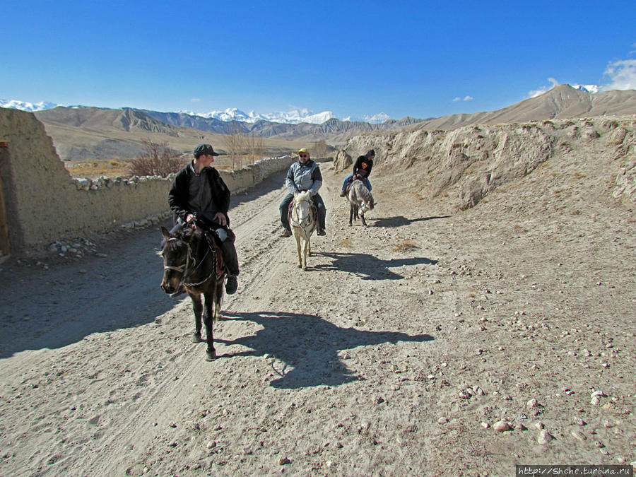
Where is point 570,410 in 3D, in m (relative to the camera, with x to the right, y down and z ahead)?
(2.19, 1.49, 3.04)

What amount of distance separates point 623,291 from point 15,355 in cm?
830

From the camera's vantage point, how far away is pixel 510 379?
11.7ft

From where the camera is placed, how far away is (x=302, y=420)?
3316mm

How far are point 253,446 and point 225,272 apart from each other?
255 cm

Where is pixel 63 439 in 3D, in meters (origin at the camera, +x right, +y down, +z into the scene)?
(-2.30, 1.82, 3.16)

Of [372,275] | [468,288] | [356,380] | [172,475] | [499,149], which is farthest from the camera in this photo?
[499,149]

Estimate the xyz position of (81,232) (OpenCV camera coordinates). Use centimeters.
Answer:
(-612, -16, 905)

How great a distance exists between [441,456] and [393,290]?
3.70 meters

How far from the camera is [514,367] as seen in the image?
3760 millimetres

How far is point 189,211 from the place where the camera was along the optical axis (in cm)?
482

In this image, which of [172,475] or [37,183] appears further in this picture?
[37,183]

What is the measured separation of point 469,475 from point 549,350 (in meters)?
2.12

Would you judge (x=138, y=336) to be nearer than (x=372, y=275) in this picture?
Yes

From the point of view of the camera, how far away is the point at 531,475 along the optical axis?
98.6 inches

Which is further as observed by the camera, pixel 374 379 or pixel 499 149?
pixel 499 149

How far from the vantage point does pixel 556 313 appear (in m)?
4.76

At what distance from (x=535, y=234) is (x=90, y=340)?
898 cm

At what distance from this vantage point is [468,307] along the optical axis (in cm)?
535

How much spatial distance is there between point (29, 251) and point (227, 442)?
23.8ft

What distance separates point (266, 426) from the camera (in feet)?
10.7

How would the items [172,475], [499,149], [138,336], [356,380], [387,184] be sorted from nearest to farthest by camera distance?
[172,475]
[356,380]
[138,336]
[499,149]
[387,184]

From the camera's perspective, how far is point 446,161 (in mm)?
14445
